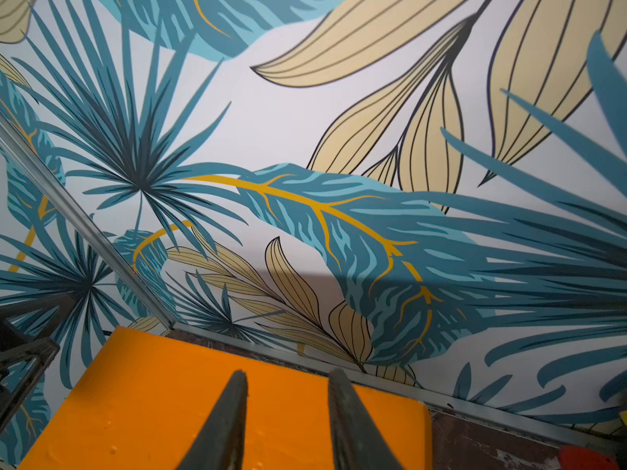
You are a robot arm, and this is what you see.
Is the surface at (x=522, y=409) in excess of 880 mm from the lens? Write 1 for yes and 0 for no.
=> 0
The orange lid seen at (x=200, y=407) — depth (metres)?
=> About 0.227 m.
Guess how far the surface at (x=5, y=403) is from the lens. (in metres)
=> About 0.186 m.
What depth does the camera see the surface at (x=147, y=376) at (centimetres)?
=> About 25.2 cm.
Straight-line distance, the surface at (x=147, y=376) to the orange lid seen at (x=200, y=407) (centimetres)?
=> About 7.2 cm.
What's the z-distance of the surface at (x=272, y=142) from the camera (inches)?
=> About 13.7 in.
